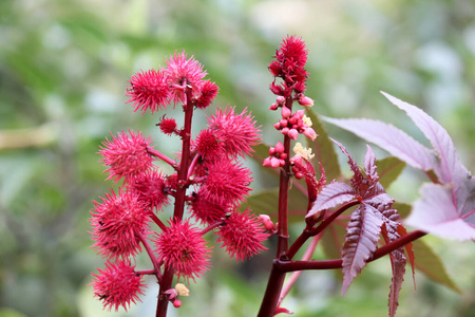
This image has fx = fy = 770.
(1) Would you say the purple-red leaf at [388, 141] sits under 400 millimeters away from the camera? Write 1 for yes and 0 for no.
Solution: 1
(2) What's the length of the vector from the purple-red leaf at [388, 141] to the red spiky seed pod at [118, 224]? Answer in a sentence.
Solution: In the real scene, the purple-red leaf at [388, 141] and the red spiky seed pod at [118, 224] are separated by 125 millimeters, point to point.
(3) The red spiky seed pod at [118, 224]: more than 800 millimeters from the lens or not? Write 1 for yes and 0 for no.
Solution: 0
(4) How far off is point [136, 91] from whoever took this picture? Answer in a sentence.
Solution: The depth of point [136, 91] is 365 millimeters.
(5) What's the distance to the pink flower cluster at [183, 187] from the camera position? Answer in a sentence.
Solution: The depth at the pink flower cluster at [183, 187] is 349 millimeters.
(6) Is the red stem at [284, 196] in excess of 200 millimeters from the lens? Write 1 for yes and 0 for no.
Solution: 1
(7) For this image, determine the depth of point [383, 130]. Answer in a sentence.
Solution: Along the camera's viewing axis, point [383, 130] is 324 millimeters out.
